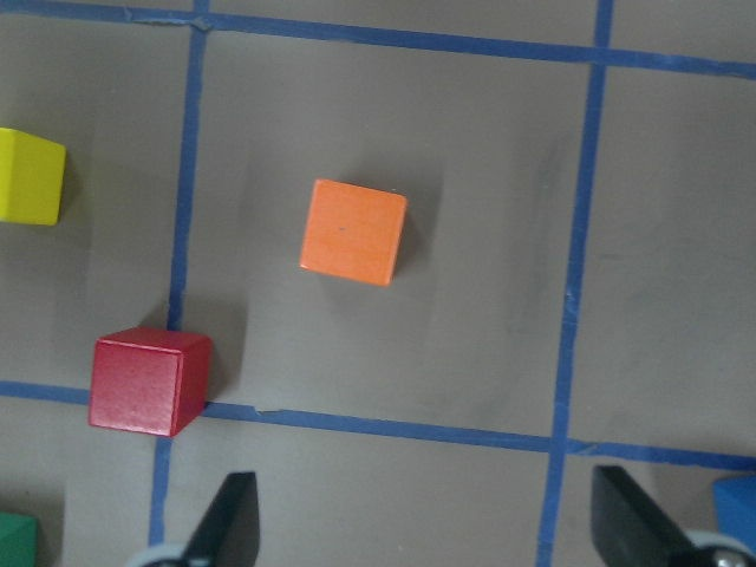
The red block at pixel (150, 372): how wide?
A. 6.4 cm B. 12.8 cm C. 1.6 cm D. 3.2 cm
A. 6.4 cm
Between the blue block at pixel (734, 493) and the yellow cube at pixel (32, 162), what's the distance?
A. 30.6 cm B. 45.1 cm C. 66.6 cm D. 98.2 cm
B. 45.1 cm
